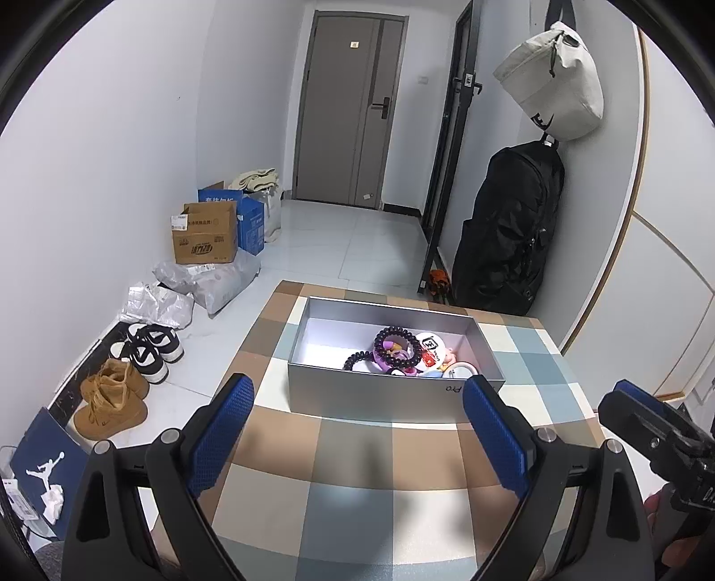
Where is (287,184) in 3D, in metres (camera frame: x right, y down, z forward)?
(-0.658, -1.137, 2.377)

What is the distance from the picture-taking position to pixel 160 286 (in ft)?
3.008

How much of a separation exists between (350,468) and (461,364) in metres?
0.159

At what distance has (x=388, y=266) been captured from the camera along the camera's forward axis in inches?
58.76

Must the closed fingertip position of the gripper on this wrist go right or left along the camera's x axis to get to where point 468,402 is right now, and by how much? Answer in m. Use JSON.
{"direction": "right", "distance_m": 0.045}

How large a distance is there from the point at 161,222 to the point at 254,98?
109.2cm

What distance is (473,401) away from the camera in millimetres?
95

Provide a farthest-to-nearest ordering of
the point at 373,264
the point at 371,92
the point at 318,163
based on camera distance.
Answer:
1. the point at 318,163
2. the point at 371,92
3. the point at 373,264

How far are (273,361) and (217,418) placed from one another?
0.202 metres

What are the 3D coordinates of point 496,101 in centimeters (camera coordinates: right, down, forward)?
(56.9, -83.1, 78.5)

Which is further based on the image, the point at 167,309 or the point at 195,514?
the point at 167,309

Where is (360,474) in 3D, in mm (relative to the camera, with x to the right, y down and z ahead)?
(3, 132, 185)

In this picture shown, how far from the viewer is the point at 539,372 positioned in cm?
30.1

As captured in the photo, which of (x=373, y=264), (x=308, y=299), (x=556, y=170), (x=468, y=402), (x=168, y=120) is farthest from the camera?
(x=373, y=264)

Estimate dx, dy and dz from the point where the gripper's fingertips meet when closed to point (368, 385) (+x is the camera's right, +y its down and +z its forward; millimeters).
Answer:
(9, 26, 72)

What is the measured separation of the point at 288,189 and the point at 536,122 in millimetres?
2388

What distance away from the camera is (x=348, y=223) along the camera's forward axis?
6.622 feet

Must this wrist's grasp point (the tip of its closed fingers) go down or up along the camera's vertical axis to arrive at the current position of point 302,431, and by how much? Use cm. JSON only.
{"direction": "down", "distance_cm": 7.2}

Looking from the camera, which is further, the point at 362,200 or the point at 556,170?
the point at 362,200

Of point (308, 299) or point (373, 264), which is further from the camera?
point (373, 264)

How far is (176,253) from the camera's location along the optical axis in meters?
0.938

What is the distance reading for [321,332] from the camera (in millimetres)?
293

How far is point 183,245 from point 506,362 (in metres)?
1.125

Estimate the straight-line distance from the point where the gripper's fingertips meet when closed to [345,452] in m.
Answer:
0.111

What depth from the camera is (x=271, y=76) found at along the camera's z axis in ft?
4.593

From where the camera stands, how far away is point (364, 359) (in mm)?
292

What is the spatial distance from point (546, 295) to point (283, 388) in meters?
0.578
